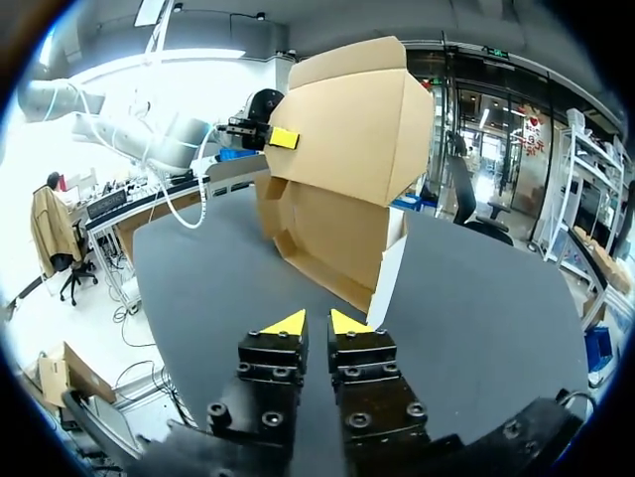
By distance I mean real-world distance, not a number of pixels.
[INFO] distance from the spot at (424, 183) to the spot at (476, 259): 2426 millimeters
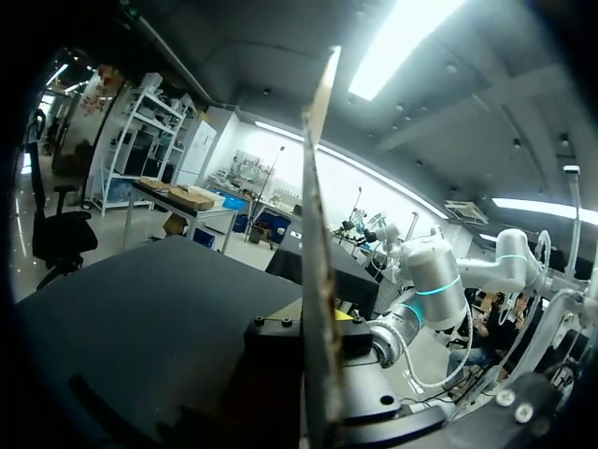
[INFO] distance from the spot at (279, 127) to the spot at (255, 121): 650 millimeters
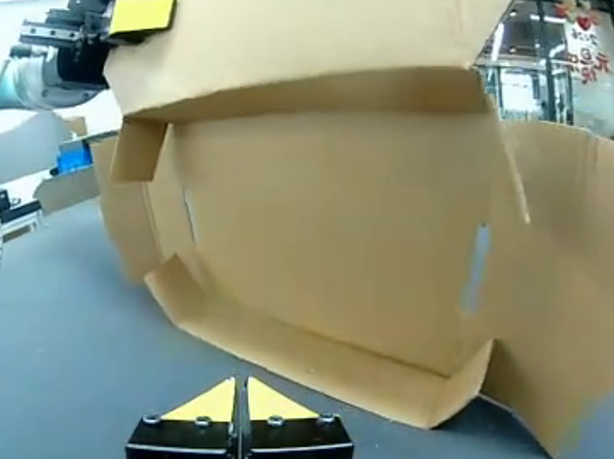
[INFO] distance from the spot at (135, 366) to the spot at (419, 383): 175 millimeters
